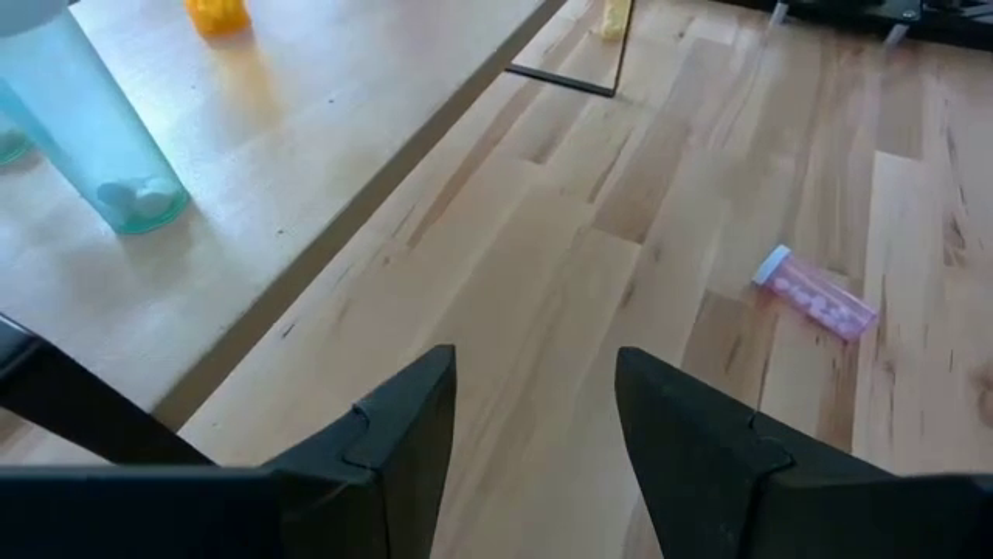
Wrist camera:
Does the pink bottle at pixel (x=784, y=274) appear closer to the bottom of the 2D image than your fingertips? no
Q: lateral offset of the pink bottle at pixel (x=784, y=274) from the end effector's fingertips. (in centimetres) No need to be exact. 16 right
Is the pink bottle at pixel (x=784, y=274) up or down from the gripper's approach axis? down
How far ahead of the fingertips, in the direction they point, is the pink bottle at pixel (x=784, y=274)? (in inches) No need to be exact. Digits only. 7
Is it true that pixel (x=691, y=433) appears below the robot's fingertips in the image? yes
